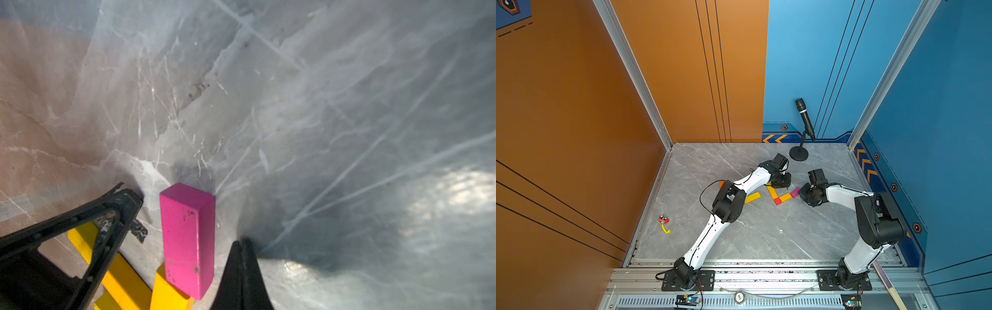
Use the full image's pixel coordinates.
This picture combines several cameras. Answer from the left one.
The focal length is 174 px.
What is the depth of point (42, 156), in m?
0.203
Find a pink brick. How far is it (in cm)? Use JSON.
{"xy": [188, 236], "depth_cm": 9.6}
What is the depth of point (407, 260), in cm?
6.4
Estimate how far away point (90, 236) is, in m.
0.173
